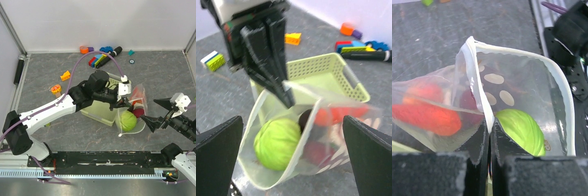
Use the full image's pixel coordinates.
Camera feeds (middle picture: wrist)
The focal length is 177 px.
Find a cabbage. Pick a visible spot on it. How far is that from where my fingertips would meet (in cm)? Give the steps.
Where the fingertips would meet: pixel (292, 118), depth ≈ 15.0 cm
Cabbage: pixel (276, 142), depth ≈ 29.7 cm
Forward = object depth − fingertip depth = 29.7 − 15.0 = 14.7 cm
Right of the fingertips ≈ -2.9 cm
Down from the fingertips ≈ 5.7 cm
Distance = √(forward² + right² + down²) = √(14.7² + (-2.9)² + 5.7²) = 16.0 cm
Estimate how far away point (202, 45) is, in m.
0.727
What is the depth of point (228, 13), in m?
0.171
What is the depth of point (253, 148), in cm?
32.4
